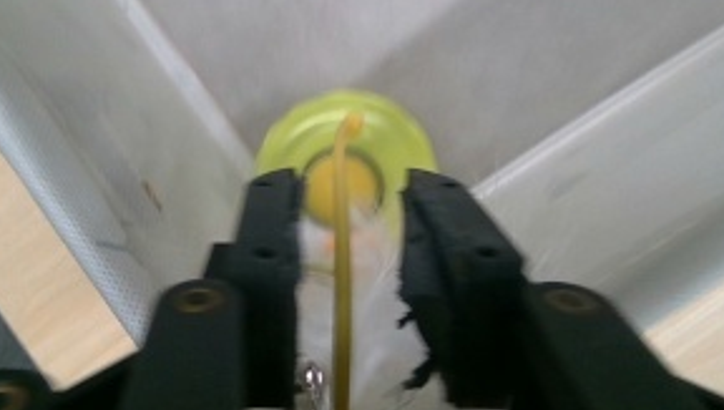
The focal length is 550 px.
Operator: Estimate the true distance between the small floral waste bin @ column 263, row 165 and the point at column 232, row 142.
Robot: I can't tell, because I don't see any small floral waste bin.
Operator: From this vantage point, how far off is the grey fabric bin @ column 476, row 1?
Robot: Approximately 287 mm.
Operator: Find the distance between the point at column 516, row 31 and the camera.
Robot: About 288 mm from the camera.
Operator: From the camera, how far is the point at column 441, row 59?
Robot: About 291 mm from the camera.
